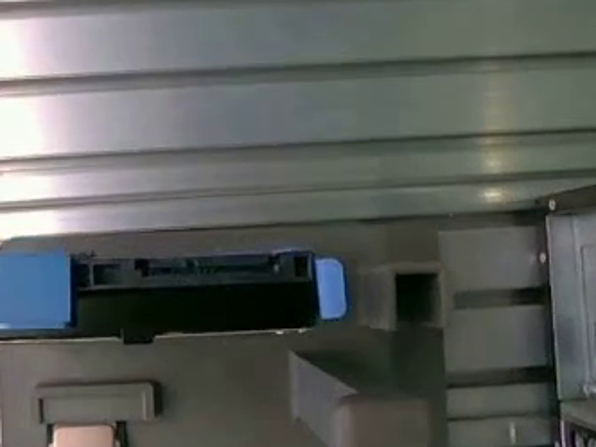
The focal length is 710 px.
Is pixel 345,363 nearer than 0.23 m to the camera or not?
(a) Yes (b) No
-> b
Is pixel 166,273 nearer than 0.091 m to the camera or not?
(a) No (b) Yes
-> a
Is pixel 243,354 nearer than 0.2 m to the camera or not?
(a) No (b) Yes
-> a
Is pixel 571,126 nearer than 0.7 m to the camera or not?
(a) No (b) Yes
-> b
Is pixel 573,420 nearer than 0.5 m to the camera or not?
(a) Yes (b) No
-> a
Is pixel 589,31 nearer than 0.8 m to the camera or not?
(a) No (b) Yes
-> b
